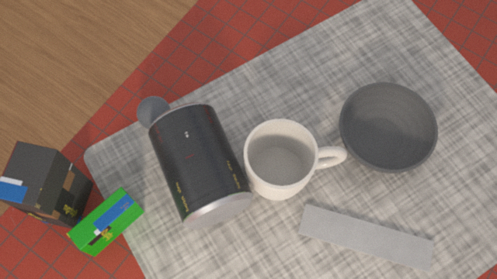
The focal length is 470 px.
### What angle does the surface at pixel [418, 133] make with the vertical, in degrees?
about 51 deg

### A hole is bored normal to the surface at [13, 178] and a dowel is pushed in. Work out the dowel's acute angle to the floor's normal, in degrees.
about 0 deg

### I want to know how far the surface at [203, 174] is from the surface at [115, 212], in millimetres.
about 94 mm

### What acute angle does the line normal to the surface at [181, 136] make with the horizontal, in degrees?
about 79 deg

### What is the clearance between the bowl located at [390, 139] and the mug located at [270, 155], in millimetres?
about 8 mm

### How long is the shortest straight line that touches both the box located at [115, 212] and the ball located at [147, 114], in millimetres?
about 75 mm

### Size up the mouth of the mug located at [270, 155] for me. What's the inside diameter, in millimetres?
about 66 mm

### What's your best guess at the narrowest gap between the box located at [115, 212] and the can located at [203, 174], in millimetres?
about 34 mm

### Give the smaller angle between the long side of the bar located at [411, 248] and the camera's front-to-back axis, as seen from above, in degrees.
about 75 deg

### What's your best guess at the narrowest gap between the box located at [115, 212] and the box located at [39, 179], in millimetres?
about 13 mm

